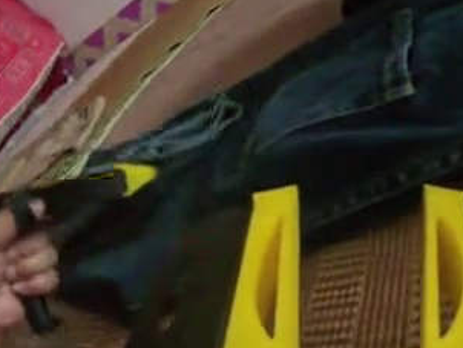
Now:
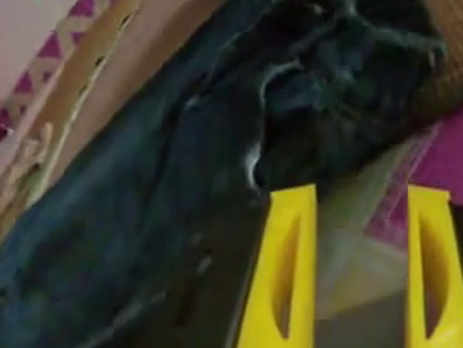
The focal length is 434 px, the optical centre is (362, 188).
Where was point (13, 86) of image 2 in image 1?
[84, 37]
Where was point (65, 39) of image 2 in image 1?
[149, 6]
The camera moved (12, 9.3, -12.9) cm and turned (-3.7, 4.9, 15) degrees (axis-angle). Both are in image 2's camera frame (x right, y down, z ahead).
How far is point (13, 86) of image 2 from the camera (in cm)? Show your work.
Same point in image 1: (84, 37)
Lens distortion: too large to triangulate
Depth by eye ≈ 285.2 cm
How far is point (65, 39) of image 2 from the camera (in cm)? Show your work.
Same point in image 1: (149, 6)
Lens distortion: too large to triangulate
Depth by eye ≈ 264.2 cm
